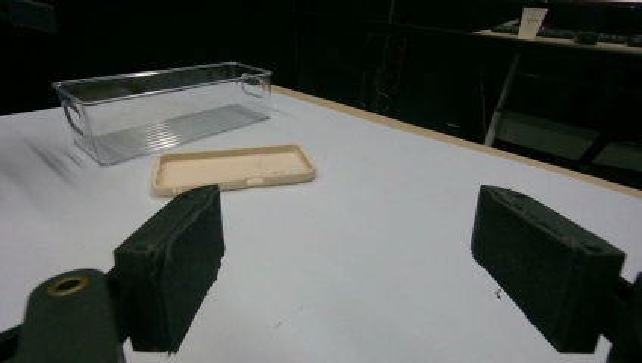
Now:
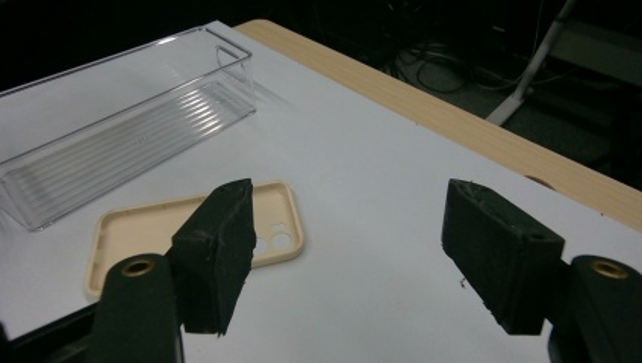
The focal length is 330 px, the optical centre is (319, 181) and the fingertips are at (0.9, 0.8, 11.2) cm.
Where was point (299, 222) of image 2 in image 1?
[311, 161]
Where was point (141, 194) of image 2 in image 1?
[187, 151]
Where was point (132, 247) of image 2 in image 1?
[182, 177]
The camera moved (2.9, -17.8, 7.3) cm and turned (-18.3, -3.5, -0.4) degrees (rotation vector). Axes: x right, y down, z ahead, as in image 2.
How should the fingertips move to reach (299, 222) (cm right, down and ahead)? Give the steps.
Match in image 1: (311, 161)
Lens distortion: small
With the camera's turn undone = (311, 161) rotated by (18.3, 3.5, 0.4) degrees = (332, 49)
Disparity in y = 49 - 222 = -173 px
Pixels from centre = 49 - 181 = -132 px
Depth = (focal length · move down - pixels from centre · move ahead) / disparity = (330 · (-17.8) - (-132) · 7.3) / (-173) = (-5874 - (-963.6)) / (-173) = -4910.4 / (-173) = 28.4 cm
Right of the camera = (x - centre x) · depth / focal length = (299 - 319) · 28.4 / 330 = -1.7 cm
Down from the camera = (y - centre y) · depth / focal length = (222 - 181) · 28.4 / 330 = 3.5 cm
Offset = (right, down, depth) - fingertips = (-1.7, 3.5, 28.4) - (0.9, 0.8, 11.2) = (-2.6, 2.7, 17.2) cm
Between the fingers? no
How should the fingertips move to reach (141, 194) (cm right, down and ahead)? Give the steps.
Match in image 1: (187, 151)
Lens distortion: small
With the camera's turn undone = (187, 151) rotated by (18.3, 3.5, 0.4) degrees = (201, 39)
Disparity in y = 39 - 194 = -155 px
Pixels from centre = 39 - 181 = -142 px
Depth = (focal length · move down - pixels from centre · move ahead) / disparity = (330 · (-17.8) - (-142) · 7.3) / (-155) = (-5874 - (-1036.6)) / (-155) = -4837.4 / (-155) = 31.2 cm
Right of the camera ≈ -17.0 cm
Down from the camera ≈ 1.2 cm
Offset = (right, down, depth) - fingertips = (-17.0, 1.2, 31.2) - (0.9, 0.8, 11.2) = (-17.9, 0.4, 20.0) cm
Between the fingers? no
